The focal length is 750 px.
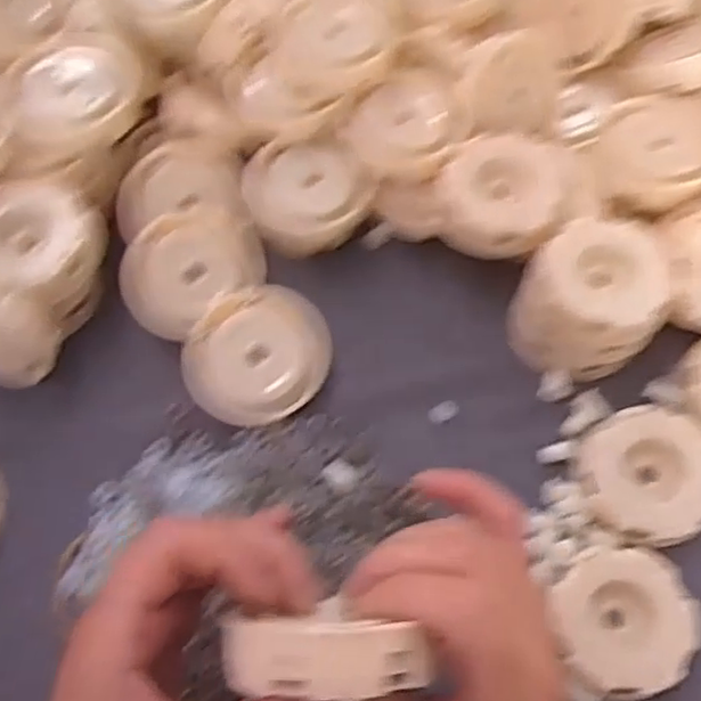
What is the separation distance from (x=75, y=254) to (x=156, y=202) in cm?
5.4

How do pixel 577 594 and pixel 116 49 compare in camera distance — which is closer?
pixel 577 594

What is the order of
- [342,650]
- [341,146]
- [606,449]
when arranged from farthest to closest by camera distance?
[341,146], [606,449], [342,650]

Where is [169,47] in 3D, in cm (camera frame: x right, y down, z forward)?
(-10.9, -18.1, 45.0)

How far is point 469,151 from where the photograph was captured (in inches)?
16.20

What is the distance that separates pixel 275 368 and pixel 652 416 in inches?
7.58

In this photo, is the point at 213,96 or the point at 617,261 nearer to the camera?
the point at 617,261

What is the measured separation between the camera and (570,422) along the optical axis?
40.3cm

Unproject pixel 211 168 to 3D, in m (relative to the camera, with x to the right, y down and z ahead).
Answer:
(-0.079, -0.103, 0.426)

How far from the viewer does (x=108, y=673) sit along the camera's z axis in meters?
0.223

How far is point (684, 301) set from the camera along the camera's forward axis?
386mm

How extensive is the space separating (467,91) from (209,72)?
15.0 centimetres

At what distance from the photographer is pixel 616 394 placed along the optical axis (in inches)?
16.09

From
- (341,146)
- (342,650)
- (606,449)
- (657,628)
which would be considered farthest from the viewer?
(341,146)

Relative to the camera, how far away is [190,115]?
0.433 m

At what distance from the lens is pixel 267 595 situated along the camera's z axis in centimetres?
23.7

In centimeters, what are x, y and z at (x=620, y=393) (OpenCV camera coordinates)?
(14.5, 2.4, 40.9)

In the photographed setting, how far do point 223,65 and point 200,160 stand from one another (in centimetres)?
6.2

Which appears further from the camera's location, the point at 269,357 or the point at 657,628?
the point at 269,357

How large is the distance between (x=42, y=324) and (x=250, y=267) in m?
0.113

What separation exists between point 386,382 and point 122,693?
8.76 inches

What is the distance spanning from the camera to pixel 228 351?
38.8cm

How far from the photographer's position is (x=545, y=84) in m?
0.437
